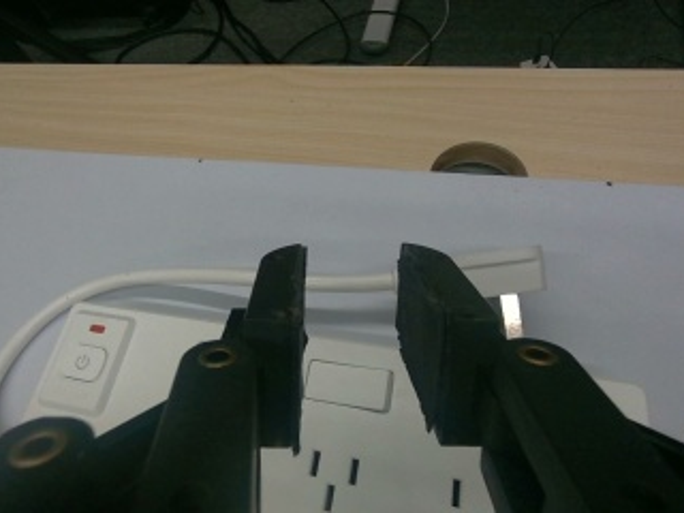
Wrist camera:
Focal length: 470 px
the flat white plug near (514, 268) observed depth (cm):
16.2
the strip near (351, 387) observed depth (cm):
15.9
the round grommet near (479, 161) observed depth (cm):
25.3
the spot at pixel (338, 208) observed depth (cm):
22.4
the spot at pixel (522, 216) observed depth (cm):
20.9
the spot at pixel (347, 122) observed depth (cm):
27.8
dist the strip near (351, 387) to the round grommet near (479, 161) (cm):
15.2
